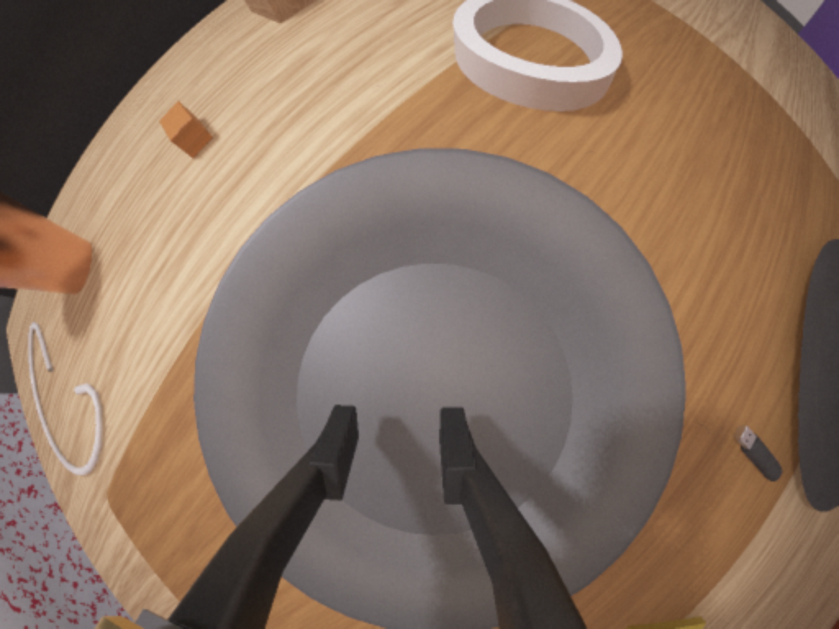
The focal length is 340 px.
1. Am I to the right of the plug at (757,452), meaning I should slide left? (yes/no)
no
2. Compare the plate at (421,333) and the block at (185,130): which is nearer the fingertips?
The nearer one: the plate.
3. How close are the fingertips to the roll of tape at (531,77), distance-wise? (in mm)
Around 166 mm, I'd say.
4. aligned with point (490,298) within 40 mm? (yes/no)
no
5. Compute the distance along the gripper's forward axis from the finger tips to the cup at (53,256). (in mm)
Approx. 44 mm.
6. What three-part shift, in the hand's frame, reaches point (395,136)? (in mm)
That's 5 mm to the left, 114 mm up and 76 mm forward.
